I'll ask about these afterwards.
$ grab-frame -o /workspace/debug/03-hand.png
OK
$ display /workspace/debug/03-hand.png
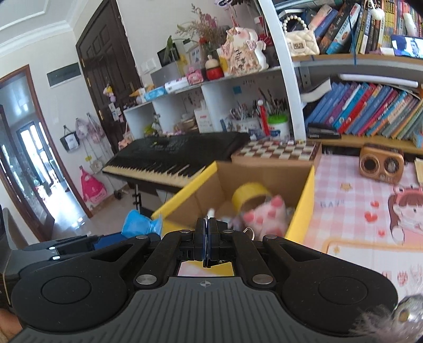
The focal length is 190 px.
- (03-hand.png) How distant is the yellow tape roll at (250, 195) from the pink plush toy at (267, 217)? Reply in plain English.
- The segment joining the pink plush toy at (267, 217) and the yellow tape roll at (250, 195) has a length of 0.063 m.
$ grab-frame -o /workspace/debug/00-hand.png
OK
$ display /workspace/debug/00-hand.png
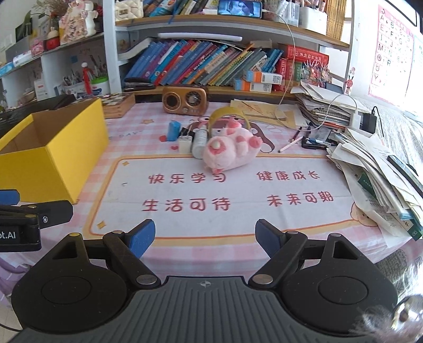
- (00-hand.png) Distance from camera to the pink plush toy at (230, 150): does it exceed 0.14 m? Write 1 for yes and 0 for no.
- 1
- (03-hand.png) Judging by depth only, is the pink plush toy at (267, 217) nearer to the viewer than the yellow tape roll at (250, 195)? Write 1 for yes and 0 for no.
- 1
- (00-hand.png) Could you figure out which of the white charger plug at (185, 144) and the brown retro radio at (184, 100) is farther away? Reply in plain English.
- Of the white charger plug at (185, 144) and the brown retro radio at (184, 100), the one sitting further away is the brown retro radio.
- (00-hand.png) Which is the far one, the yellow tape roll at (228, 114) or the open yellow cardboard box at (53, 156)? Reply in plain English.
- As for the yellow tape roll at (228, 114) and the open yellow cardboard box at (53, 156), the farther away is the yellow tape roll.
